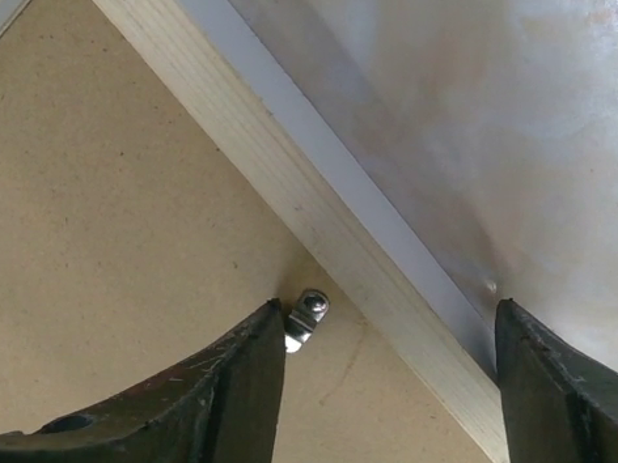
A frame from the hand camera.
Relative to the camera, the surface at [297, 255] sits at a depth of 14.8 cm.
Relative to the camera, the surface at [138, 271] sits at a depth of 16.3 cm.
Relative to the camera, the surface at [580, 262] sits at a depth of 13.4 cm.
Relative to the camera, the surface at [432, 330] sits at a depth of 13.3 cm.
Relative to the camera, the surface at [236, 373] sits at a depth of 10.1 cm.
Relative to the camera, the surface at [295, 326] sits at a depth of 16.0 cm.
